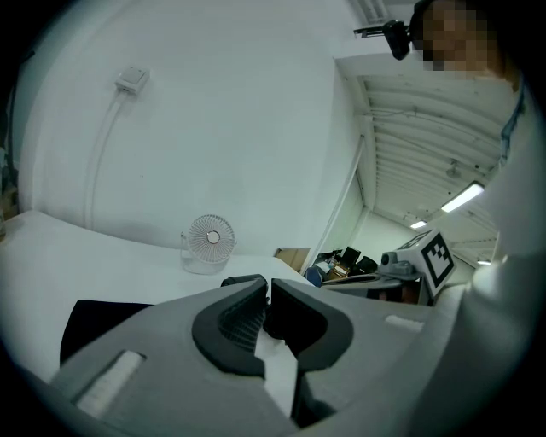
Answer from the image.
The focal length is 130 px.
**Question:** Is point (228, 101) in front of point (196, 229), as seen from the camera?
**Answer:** Nope.

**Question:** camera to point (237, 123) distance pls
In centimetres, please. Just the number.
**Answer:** 46.1

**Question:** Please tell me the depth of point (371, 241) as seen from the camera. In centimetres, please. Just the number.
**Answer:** 372.5

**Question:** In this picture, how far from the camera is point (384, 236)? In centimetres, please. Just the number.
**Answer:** 353.9

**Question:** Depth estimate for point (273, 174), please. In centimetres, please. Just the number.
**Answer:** 68.9

